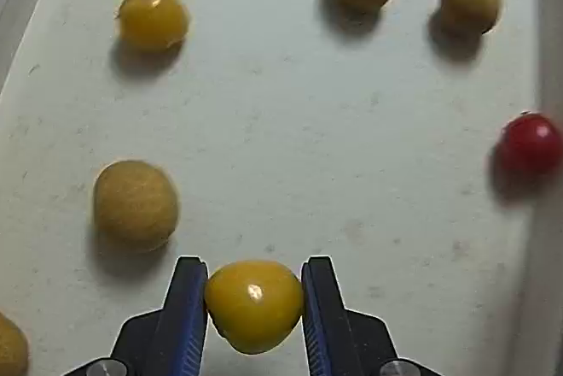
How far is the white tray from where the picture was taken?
178mm.
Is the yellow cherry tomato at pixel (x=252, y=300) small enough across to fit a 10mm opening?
No.
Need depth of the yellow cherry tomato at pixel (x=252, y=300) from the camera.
108mm.
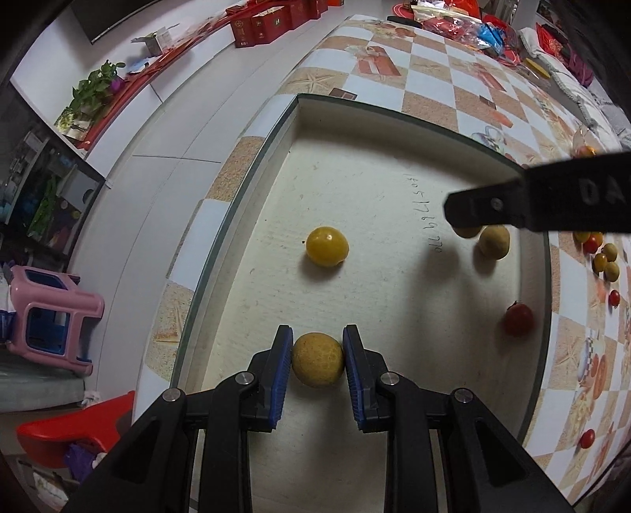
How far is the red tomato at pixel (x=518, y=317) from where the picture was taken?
118mm.
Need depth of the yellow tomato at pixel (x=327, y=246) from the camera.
130mm.
